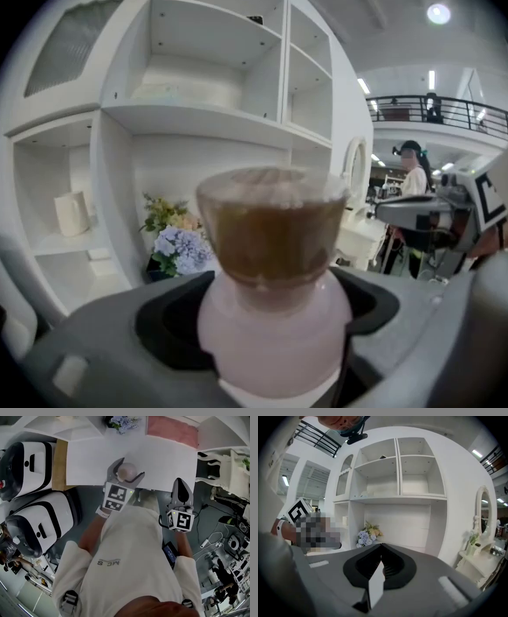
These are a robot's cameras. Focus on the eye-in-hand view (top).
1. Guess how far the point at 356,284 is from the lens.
about 59 mm
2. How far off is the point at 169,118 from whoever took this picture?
about 252 mm
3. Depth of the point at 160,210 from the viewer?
about 377 mm
